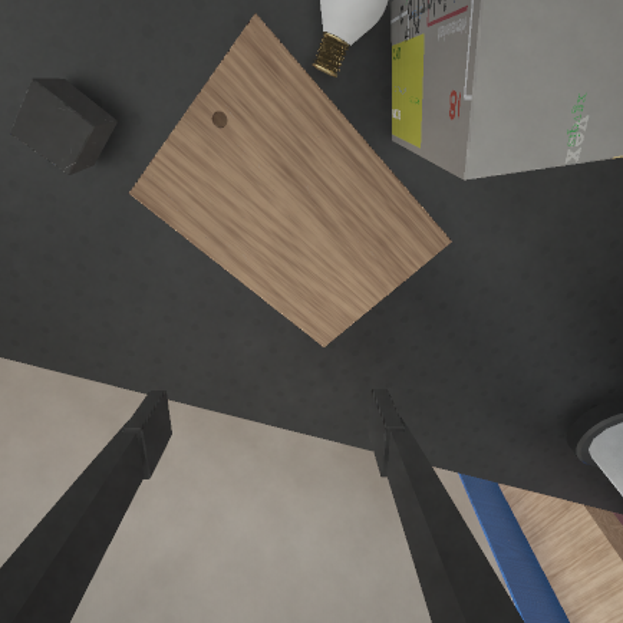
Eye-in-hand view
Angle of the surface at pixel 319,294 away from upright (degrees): 90
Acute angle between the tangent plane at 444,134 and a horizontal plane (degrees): 90
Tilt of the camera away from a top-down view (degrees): 31
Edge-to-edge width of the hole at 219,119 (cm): 1
